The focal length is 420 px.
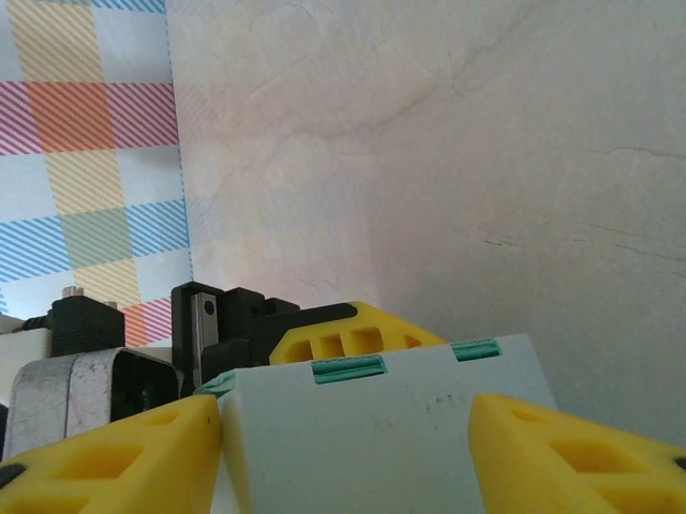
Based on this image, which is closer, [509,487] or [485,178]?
[509,487]

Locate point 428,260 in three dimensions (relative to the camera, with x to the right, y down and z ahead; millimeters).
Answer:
(48, 1, 222)

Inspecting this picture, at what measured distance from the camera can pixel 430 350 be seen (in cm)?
11.5

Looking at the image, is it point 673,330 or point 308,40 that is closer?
point 673,330

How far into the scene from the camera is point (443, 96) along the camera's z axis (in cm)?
19.2

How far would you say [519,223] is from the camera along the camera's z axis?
0.567 feet

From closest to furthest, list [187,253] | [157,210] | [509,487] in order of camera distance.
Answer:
1. [509,487]
2. [157,210]
3. [187,253]

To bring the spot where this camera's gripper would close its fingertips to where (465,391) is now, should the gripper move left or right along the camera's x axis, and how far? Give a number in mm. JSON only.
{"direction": "right", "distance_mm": 33}

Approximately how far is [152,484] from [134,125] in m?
0.633

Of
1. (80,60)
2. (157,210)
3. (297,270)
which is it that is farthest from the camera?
(157,210)

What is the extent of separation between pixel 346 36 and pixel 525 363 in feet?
0.660

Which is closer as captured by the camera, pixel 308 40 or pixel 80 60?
pixel 308 40

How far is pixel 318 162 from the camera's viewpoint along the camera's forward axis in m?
0.292

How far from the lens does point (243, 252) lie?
455 millimetres

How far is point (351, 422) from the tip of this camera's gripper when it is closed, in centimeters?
0.2

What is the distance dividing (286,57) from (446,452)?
0.282 meters

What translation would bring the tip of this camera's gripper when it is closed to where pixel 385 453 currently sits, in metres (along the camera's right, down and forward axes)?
(0.009, 0.009, 0.001)

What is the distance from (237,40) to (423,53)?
0.226m

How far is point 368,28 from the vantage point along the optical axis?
22.3 centimetres

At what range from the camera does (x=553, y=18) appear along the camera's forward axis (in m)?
0.145

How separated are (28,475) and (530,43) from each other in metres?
0.186

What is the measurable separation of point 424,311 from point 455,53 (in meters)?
0.129

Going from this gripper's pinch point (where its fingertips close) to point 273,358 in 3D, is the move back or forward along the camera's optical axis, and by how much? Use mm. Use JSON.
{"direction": "forward", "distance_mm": 53}

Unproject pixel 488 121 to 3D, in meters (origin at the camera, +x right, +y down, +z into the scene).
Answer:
(0.063, -0.057, 0.175)

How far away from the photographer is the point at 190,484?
0.255 feet

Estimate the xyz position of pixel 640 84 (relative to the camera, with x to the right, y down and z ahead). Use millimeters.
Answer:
(93, -54, 129)

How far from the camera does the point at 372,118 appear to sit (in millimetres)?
236
